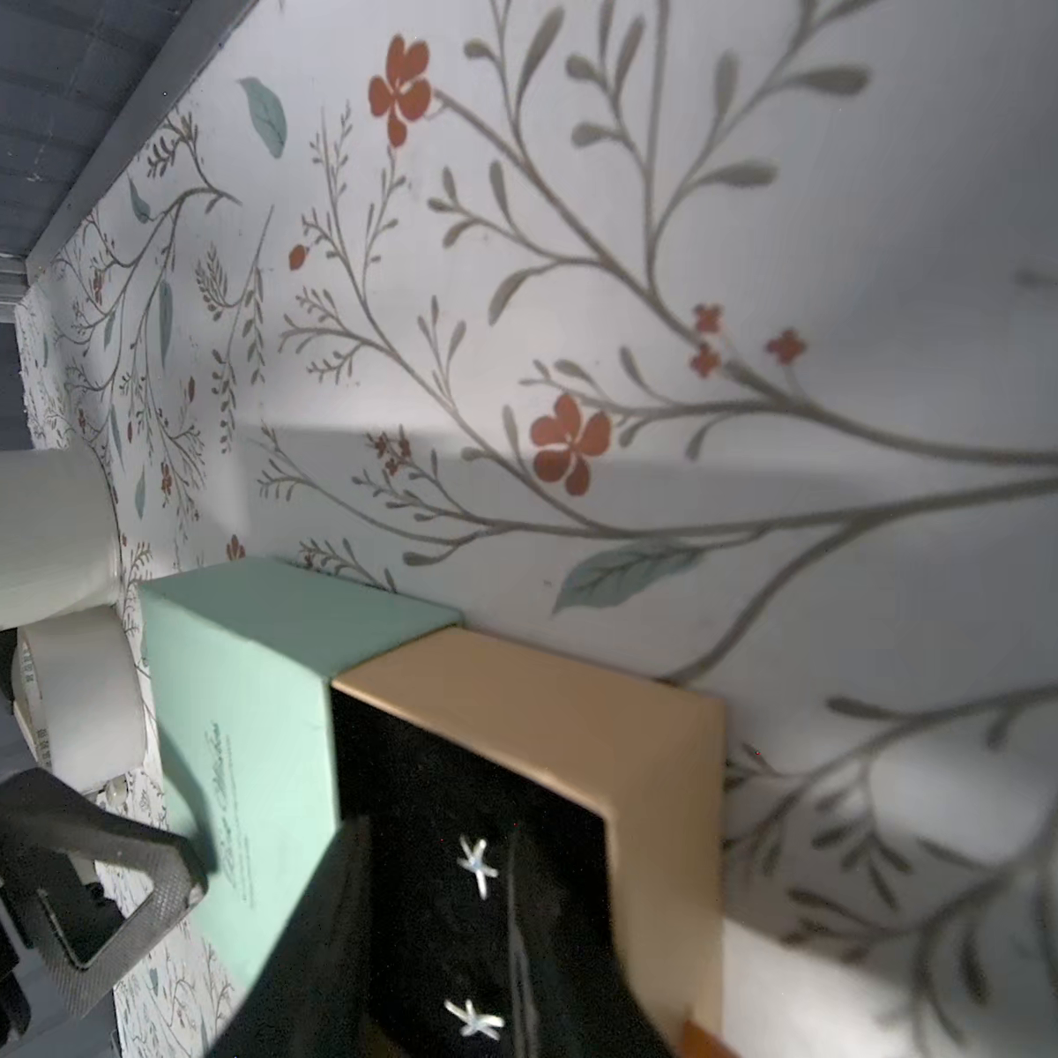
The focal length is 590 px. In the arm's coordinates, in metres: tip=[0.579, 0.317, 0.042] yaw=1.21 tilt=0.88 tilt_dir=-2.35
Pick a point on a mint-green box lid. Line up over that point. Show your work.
Mint-green box lid: pixel (257, 629)
Where the gripper would land: (550, 794)
Gap right in the picture ≈ -0.051 m
Gap up in the picture ≈ 0.025 m
Picture right, in the arm's axes = (cos(yaw), sin(yaw)) = (cos(1.21), sin(1.21)) = (0.353, 0.936)
Picture up, in the arm's axes = (-sin(yaw), cos(yaw)) = (-0.936, 0.353)
Move = gap right · picture right + gap up · picture up = -0.051 · (0.353, 0.936) + 0.025 · (-0.936, 0.353) = (-0.041, -0.039) m
New position = tip + move = (0.579, 0.317) + (-0.041, -0.039) = (0.538, 0.278) m
Length of the move = √((-0.041)² + (-0.039)²) = 0.057 m
Lined up already (within 0.02 m)? 0.057 ≥ 0.02, so no
